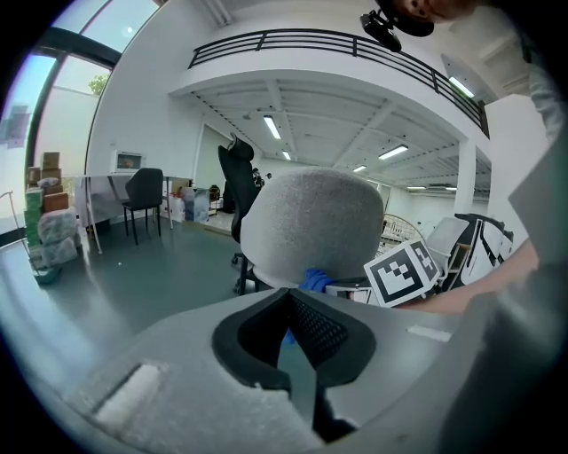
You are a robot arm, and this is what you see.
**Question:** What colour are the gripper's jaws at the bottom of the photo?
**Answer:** The gripper's jaws are black.

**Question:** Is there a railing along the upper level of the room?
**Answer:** Yes, a railing runs along the upper level.

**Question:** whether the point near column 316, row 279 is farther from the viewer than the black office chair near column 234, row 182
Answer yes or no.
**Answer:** No

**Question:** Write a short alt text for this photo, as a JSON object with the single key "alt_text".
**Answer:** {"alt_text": "Fisheye view past a gripper's black jaws toward a grey upholstered chair in a bright room with a mezzanine."}

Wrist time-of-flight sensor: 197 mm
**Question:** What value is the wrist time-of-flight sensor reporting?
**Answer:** The wrist time-of-flight sensor is reporting 197 mm.

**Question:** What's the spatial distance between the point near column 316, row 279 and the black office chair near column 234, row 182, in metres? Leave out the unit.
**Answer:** 0.80

